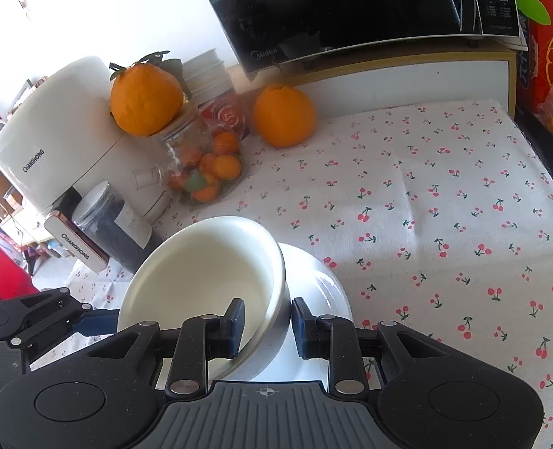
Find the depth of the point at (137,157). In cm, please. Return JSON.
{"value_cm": 35.7}
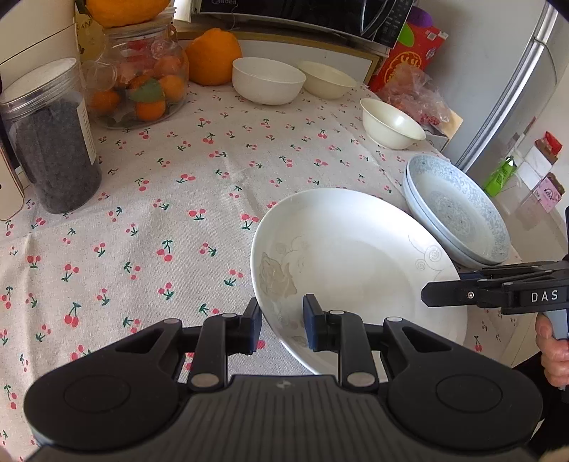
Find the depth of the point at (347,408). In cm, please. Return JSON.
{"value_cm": 4.9}
